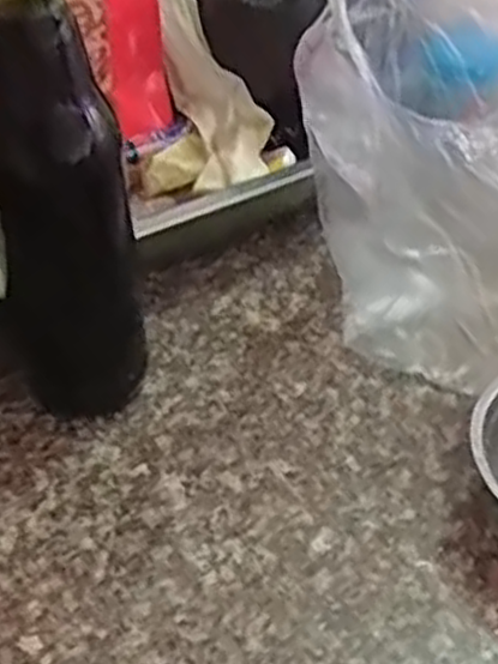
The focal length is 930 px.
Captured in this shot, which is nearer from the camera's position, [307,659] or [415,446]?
[307,659]

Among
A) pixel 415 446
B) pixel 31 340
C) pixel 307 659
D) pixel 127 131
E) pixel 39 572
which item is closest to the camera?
pixel 307 659

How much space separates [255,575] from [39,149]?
19.3 centimetres

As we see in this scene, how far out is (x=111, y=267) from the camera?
0.464m

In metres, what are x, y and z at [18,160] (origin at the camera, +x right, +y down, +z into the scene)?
(-0.093, -0.069, 0.383)

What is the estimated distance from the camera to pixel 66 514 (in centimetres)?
40.5

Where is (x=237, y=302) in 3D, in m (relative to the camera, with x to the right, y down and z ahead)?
(-0.007, -0.016, 0.518)

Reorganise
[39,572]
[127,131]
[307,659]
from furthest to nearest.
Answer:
1. [127,131]
2. [39,572]
3. [307,659]

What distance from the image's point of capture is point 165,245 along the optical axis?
51.2cm

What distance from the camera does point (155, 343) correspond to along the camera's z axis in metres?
0.491

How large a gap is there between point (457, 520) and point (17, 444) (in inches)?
8.13

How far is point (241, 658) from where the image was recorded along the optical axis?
347 mm

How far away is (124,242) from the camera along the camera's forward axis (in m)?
0.454

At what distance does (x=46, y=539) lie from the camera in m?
0.395

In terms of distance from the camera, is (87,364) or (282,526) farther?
(87,364)

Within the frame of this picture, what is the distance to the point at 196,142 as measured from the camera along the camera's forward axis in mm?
567

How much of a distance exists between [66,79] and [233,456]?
0.589ft

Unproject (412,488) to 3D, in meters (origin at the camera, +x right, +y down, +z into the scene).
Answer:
(0.072, 0.070, 0.412)

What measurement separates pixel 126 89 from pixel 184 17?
0.056 m

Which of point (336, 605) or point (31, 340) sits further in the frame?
point (31, 340)

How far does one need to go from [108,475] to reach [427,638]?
0.159m

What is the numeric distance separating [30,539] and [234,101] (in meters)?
0.301

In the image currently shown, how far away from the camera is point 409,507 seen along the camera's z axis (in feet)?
1.324
